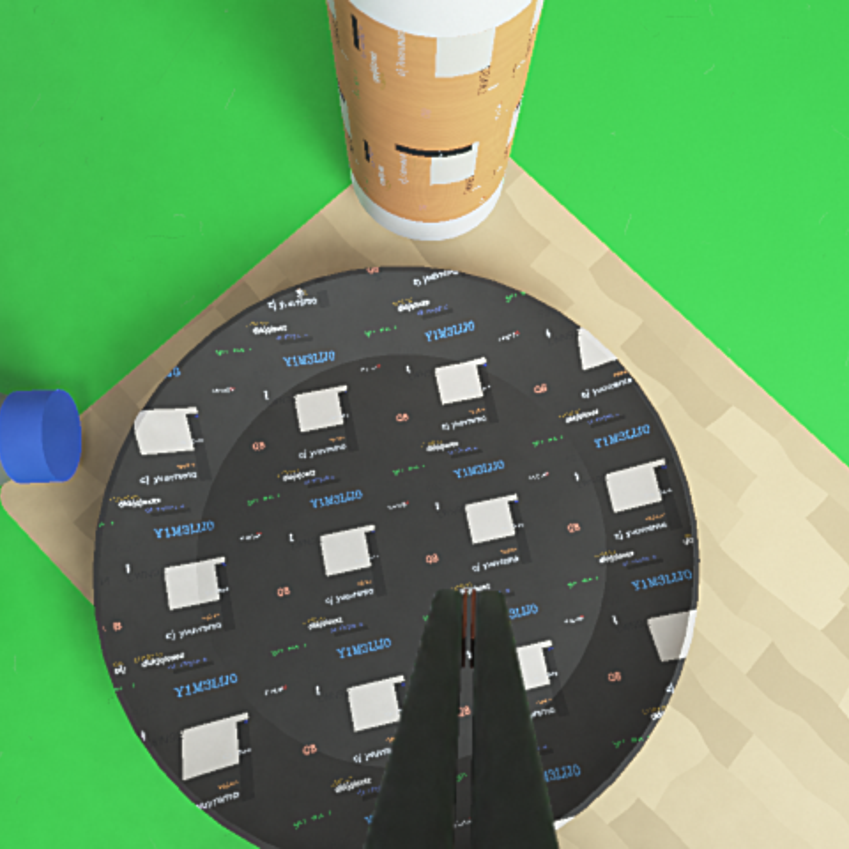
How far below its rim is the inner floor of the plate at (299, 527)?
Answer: about 16 mm
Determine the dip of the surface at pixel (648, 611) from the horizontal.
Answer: about 29 degrees
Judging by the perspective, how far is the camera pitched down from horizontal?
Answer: about 77 degrees
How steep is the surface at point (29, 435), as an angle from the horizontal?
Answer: about 12 degrees
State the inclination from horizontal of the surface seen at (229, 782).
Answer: about 32 degrees
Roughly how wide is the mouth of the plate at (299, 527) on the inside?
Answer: about 196 mm
